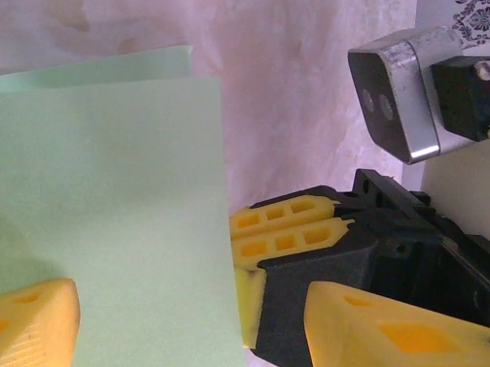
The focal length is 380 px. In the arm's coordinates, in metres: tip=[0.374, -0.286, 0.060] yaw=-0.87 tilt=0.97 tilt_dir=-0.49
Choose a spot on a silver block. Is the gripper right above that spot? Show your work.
Silver block: pixel (395, 94)
Going straight down, the gripper lands at: (81, 258)
Gap right in the image ≈ 0.063 m
Gap up in the image ≈ 0.051 m
Image right, in the arm's axes = (cos(yaw), sin(yaw)) = (cos(-0.87), sin(-0.87)) = (0.645, -0.764)
Image up, in the arm's axes = (-sin(yaw), cos(yaw)) = (0.764, 0.645)
Move = gap right × image right + gap up × image up = 0.063 × (0.645, -0.764) + 0.051 × (0.764, 0.645) = (0.080, -0.015) m
New position = tip + move = (0.374, -0.286) + (0.080, -0.015) = (0.454, -0.301) m
Distance to move = √(0.080² + (-0.015)²) = 0.081 m
Lined up (within 0.02 m)? 0.081 ≥ 0.02, so no
